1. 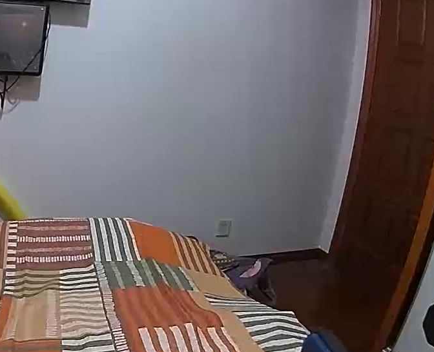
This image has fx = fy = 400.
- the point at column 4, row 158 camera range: 1.45m
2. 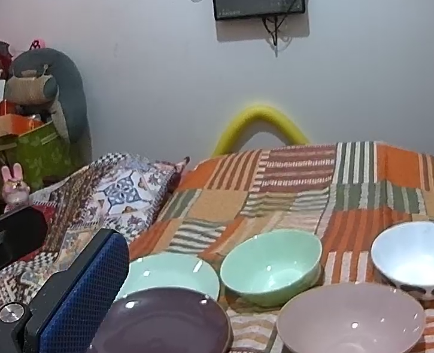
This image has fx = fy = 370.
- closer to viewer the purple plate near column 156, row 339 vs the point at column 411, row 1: the purple plate near column 156, row 339
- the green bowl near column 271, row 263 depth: 0.55m
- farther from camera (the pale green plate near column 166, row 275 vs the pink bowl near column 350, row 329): the pale green plate
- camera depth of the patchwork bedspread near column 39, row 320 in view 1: 0.56m
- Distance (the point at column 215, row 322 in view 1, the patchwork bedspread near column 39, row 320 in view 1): 0.29m
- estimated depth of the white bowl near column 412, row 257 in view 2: 0.47m
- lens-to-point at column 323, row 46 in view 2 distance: 1.50m
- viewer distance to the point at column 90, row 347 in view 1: 0.51m
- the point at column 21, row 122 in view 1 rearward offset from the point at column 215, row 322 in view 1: 0.83m
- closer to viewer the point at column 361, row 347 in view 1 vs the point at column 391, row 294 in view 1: the point at column 361, row 347 in view 1
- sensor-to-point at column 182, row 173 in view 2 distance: 1.11m
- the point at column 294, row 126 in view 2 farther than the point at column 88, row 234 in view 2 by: 0.76m
